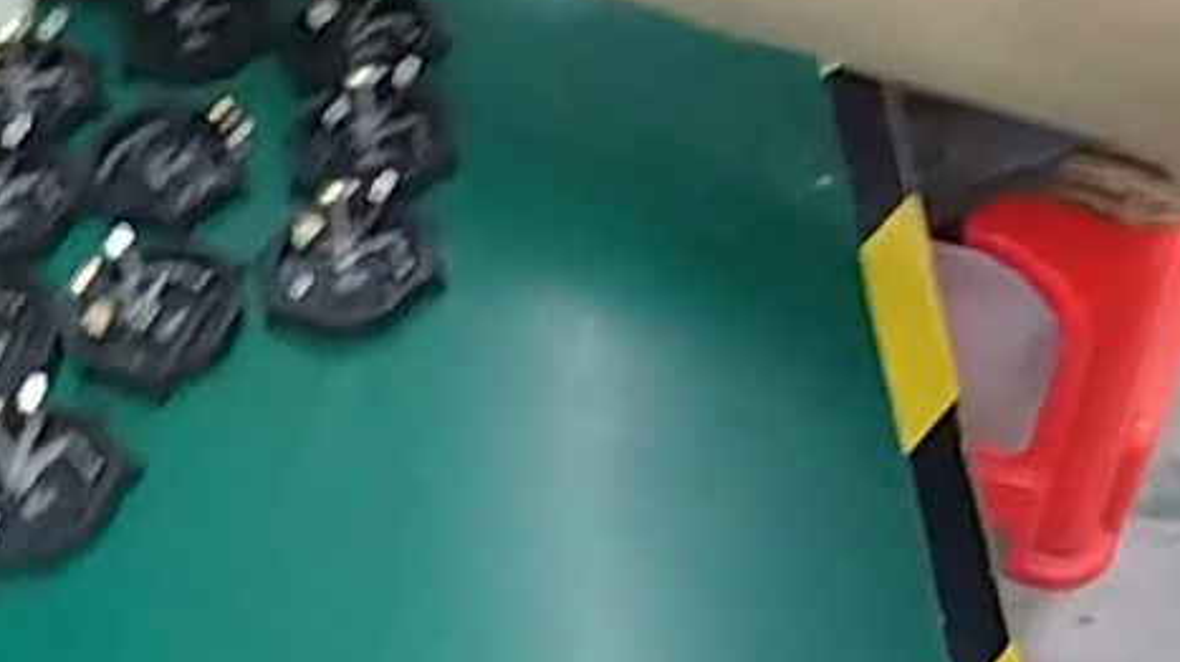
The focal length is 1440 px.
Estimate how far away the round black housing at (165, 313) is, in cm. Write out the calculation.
Endpoints: (69, 285), (236, 339)
True size ≈ 5.2 cm
Apparent size = √((236 − 69)² + (339 − 285)²) = 176 px
Depth = focal length × true size ÷ apparent size = 1440 × 5.2 ÷ 176 = 42.5 cm
